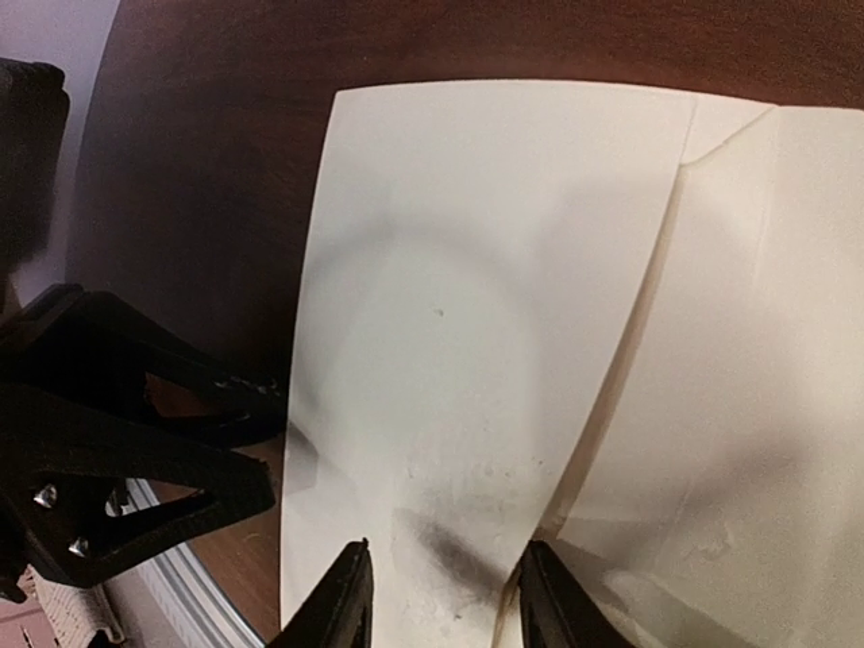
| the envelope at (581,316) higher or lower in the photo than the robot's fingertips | higher |
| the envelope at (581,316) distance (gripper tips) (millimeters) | 61 |
